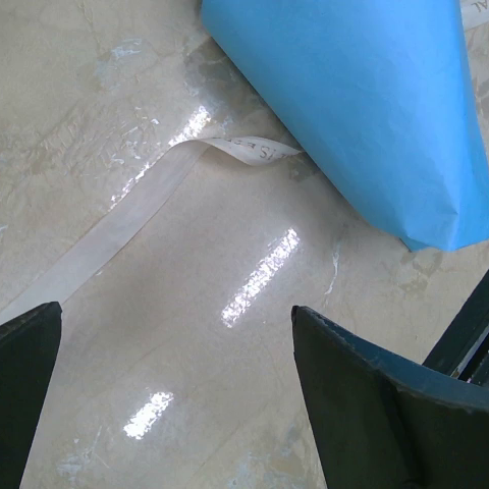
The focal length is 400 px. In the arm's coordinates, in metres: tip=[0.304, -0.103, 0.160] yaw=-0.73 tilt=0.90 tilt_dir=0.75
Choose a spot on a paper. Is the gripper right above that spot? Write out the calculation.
Paper: pixel (366, 80)
Where the gripper would land: (160, 290)
Offset right in the image ~ 0.107 m
Offset up in the image ~ 0.119 m
Image right, in the arm's axes = (cos(yaw), sin(yaw)) = (cos(-0.73), sin(-0.73)) = (0.745, -0.667)
Image up, in the arm's axes = (-sin(yaw), cos(yaw)) = (0.667, 0.745)
Move = offset right * image right + offset up * image up = 0.107 * (0.745, -0.667) + 0.119 * (0.667, 0.745) = (0.159, 0.017) m
New position = tip + move = (0.304, -0.103) + (0.159, 0.017) = (0.463, -0.086) m
Distance to move = sqrt(0.159**2 + 0.017**2) = 0.160 m
Lined up (within 0.02 m)? 0.160 >= 0.02, so no
